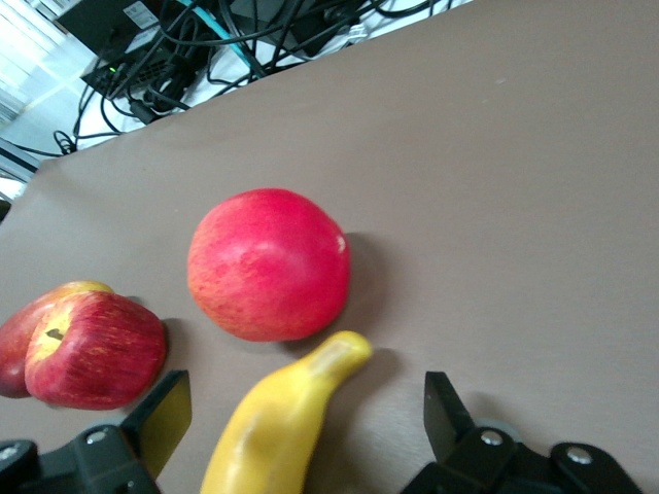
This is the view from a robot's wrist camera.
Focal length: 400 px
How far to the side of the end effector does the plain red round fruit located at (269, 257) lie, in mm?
Left 16 millimetres.
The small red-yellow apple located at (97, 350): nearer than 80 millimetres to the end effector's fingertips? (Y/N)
N.
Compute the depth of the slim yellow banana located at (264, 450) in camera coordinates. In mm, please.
153 millimetres.
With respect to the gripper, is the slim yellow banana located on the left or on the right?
Left.
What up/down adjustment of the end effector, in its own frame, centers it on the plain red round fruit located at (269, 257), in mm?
Up 60 millimetres.
